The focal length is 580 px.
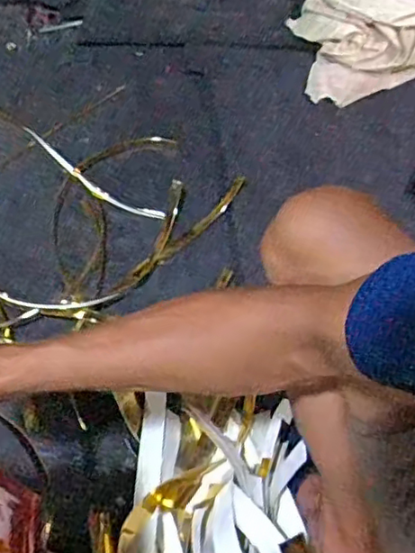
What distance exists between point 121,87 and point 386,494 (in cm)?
74.0

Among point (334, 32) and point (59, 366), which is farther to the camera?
point (334, 32)

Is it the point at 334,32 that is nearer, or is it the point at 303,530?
the point at 303,530

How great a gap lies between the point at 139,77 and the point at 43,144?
0.197 meters

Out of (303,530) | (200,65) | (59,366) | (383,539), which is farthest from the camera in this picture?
(200,65)

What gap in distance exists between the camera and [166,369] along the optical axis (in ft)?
1.437

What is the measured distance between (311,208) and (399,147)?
55.4 cm

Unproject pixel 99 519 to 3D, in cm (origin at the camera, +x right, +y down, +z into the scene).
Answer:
(-13.3, 29.7, 71.9)

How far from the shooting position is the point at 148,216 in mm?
871

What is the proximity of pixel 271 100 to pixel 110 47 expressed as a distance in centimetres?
29.6

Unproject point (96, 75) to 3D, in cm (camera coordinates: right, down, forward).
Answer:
(-19.3, -35.2, 98.7)

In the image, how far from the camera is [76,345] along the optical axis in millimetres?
431

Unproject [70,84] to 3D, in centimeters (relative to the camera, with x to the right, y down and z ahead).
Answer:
(-24.1, -34.0, 99.4)

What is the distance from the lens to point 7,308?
31.73 inches

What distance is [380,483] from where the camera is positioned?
52.2cm

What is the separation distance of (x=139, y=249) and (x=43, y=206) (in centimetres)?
16.8

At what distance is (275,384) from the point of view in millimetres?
444

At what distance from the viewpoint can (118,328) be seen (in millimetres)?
439

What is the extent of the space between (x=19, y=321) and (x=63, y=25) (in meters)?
0.593

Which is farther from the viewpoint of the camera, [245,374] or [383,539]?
[383,539]

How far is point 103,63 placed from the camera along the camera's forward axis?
0.983 meters

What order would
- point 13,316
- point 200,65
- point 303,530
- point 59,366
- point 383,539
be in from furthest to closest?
point 200,65, point 13,316, point 303,530, point 383,539, point 59,366

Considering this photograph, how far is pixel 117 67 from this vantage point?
38.52 inches
